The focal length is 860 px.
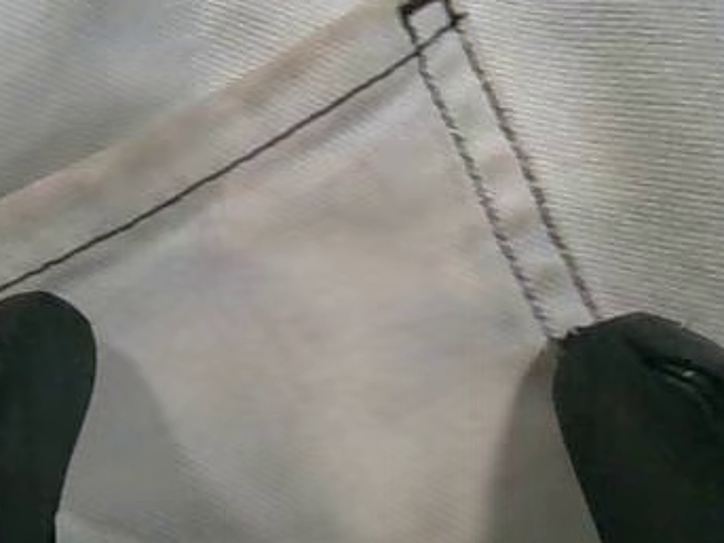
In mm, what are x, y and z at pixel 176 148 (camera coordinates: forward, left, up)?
(106, 23, 15)

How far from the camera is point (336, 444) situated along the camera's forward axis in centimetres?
10.8

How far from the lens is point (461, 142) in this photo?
10.9 cm

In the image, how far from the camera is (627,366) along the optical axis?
0.288 ft

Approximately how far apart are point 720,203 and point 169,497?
0.08 m

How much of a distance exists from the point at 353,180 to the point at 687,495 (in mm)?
52

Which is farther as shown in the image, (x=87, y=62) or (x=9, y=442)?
(x=87, y=62)

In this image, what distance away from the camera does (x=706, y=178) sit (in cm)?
10.8

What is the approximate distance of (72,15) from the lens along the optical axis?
106 mm

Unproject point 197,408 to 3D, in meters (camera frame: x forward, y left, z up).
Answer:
(0.108, 0.021, -0.018)

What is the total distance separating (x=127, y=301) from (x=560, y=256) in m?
0.05

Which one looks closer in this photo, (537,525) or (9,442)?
(9,442)

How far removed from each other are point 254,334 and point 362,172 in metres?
0.03

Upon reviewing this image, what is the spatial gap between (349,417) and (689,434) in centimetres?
4.3

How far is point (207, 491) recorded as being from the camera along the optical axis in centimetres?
10.7

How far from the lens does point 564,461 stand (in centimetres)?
10.9

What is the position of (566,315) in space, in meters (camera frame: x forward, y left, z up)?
(0.108, -0.024, -0.006)

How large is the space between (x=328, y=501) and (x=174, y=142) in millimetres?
49

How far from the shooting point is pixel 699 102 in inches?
4.33

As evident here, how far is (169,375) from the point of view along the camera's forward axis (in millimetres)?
107
